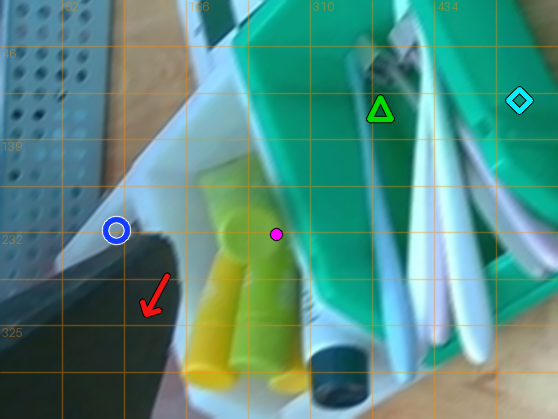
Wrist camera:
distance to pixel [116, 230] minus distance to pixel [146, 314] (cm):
44.8
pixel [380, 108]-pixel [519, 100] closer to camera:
pixel [519, 100]
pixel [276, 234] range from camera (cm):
41.3
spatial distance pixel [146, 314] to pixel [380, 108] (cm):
33.8
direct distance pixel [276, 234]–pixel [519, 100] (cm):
12.6
